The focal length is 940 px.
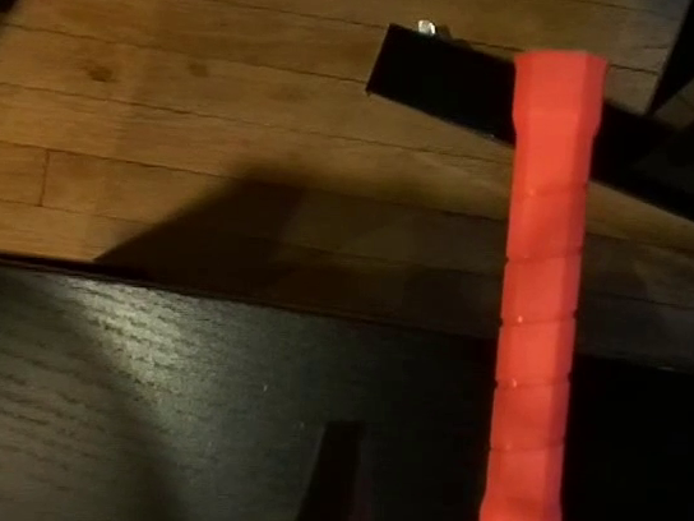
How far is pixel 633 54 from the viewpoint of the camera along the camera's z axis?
1.032m

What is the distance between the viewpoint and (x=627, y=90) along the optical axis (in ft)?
3.370

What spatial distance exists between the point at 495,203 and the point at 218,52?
13.85 inches

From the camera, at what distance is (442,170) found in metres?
1.051

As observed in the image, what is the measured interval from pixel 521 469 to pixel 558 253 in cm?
7.1

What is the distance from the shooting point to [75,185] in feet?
3.612

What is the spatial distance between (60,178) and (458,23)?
1.569 ft

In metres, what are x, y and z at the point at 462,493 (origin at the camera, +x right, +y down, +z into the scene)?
(0.039, 0.079, 0.312)

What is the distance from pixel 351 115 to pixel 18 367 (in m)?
0.771

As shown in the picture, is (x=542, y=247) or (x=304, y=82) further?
(x=304, y=82)

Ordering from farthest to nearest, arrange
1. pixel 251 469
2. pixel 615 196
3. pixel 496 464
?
1. pixel 615 196
2. pixel 251 469
3. pixel 496 464

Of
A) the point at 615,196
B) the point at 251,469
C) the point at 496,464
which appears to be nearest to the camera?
the point at 496,464

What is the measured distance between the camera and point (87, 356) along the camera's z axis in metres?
0.328

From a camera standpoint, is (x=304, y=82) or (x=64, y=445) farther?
(x=304, y=82)

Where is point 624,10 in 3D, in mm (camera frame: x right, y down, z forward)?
(309, -277, 1036)

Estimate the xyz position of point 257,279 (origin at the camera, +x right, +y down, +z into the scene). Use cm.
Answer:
(-9.9, 2.2, 106.7)

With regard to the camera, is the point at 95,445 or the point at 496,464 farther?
the point at 95,445

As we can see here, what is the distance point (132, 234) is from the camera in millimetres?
1090

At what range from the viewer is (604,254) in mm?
1027

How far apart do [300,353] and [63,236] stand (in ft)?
2.748

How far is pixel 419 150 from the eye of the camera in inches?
41.54

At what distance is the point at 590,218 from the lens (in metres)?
1.029

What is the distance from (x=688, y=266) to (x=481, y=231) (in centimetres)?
23.4
